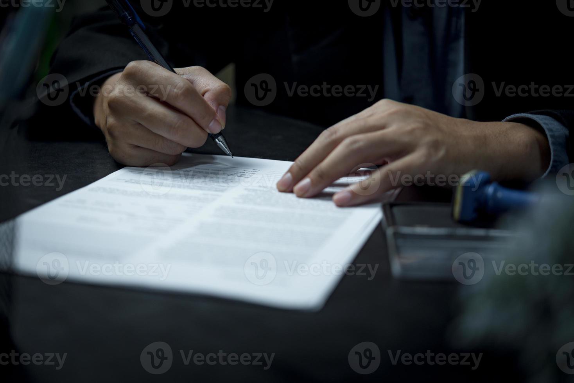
The camera is separated from the contract document at column 197, row 233 by 437 mm.
